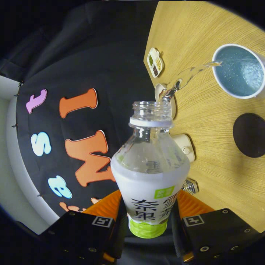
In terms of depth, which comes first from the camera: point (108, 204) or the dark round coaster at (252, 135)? point (108, 204)
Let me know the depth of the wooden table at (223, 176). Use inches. 10.4
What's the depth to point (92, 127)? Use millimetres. 722
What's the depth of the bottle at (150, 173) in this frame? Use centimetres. 7.3
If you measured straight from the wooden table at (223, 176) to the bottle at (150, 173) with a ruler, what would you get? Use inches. 13.6
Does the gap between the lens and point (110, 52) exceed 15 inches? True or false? True.
